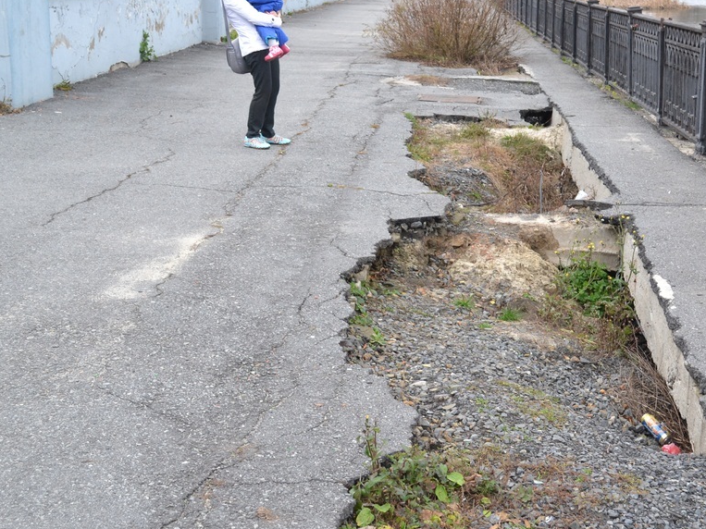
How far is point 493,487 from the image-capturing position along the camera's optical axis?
3.75 metres

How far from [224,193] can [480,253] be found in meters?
1.91

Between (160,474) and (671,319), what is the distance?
264cm

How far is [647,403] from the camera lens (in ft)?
16.4

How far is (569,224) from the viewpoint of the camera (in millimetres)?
7382

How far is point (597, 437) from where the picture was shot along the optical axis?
4.41 m

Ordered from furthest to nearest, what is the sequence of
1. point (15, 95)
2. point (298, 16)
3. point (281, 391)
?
point (298, 16) → point (15, 95) → point (281, 391)

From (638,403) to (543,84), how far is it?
10.3m

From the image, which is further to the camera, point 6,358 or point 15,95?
point 15,95

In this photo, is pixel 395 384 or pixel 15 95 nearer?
pixel 395 384

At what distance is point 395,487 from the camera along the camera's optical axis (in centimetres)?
353

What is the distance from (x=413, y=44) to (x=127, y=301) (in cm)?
1343

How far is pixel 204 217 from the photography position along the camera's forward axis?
23.1 ft

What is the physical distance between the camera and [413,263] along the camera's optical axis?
22.3 ft

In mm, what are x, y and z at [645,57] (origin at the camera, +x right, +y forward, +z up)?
(3167, 11635, 2245)

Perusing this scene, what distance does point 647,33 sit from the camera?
11363 millimetres

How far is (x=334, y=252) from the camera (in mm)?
6245

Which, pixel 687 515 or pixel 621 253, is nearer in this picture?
pixel 687 515

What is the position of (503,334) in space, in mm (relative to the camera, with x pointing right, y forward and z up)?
(786, 5618, -364)

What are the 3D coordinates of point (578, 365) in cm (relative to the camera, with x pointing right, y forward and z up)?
(115, 545, -52)

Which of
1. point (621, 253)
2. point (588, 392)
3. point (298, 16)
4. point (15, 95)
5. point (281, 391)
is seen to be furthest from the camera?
point (298, 16)

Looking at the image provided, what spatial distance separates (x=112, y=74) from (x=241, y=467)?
37.1 ft

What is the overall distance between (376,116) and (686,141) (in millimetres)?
3423
